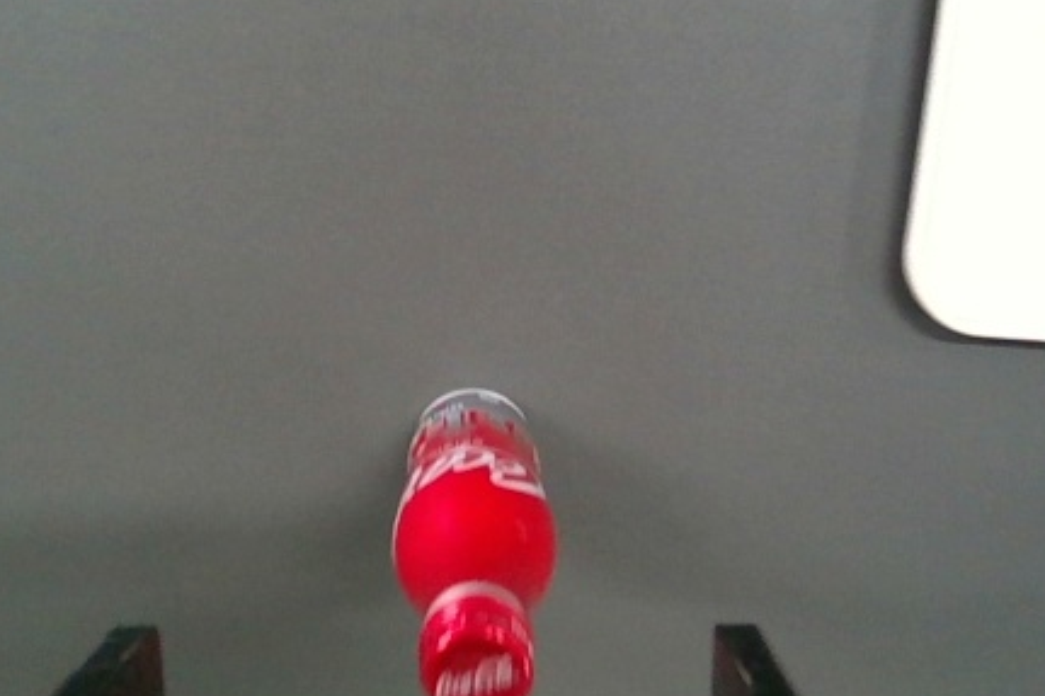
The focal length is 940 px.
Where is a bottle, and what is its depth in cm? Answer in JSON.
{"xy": [471, 525], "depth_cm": 24.4}
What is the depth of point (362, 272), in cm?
37.6
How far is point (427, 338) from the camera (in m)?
0.381
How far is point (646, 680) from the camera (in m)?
0.409
